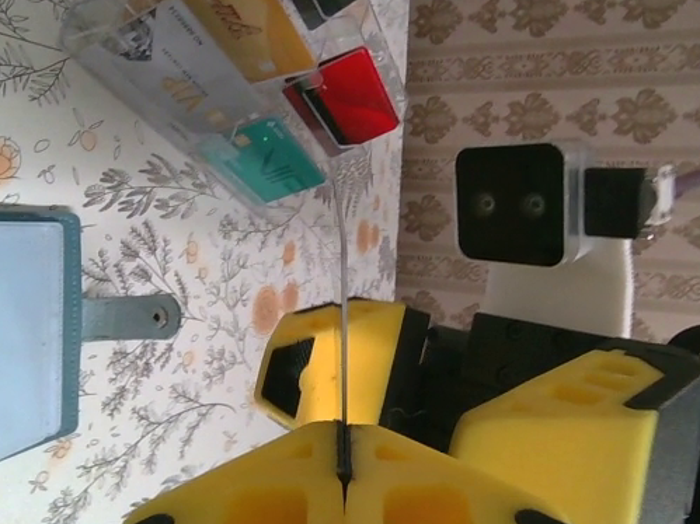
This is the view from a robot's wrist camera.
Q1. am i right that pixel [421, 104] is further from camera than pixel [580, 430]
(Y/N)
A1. Y

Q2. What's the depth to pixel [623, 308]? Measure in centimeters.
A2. 17

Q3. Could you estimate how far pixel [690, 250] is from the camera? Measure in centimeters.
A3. 67

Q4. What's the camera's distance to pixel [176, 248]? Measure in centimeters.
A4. 32

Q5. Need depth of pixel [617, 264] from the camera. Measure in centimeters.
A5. 18

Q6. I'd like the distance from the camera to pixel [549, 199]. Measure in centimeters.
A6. 17

